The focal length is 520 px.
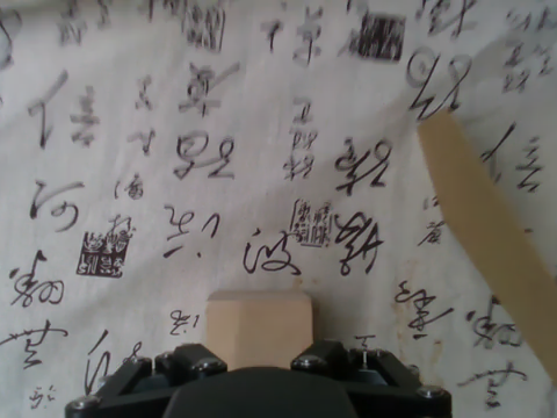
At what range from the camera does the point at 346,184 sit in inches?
13.88

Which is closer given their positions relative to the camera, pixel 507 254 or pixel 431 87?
pixel 507 254

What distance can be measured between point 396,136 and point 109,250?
0.671 ft

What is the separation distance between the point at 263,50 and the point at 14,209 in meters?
0.195

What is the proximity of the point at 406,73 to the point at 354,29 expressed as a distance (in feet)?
0.152

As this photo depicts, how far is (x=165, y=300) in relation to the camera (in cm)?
34.3

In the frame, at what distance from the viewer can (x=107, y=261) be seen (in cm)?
34.0

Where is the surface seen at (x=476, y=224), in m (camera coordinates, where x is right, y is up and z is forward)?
(0.116, -0.009, 0.312)

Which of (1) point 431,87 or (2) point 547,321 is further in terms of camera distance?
(1) point 431,87

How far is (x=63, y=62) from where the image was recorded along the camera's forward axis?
34.5 cm

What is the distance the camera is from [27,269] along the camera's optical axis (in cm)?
33.8

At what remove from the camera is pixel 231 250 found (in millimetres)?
346

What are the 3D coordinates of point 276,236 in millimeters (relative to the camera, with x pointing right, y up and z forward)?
(-1, -18, 349)

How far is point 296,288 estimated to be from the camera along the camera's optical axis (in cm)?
34.9

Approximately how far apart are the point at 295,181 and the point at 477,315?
0.151 metres

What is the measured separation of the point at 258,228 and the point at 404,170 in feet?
0.348

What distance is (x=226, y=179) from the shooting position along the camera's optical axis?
34.7 cm

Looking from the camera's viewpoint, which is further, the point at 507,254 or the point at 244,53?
the point at 244,53

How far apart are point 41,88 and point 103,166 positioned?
0.215 feet

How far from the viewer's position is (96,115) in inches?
13.57

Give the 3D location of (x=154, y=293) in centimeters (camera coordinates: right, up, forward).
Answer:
(-8.1, -5.5, 34.2)
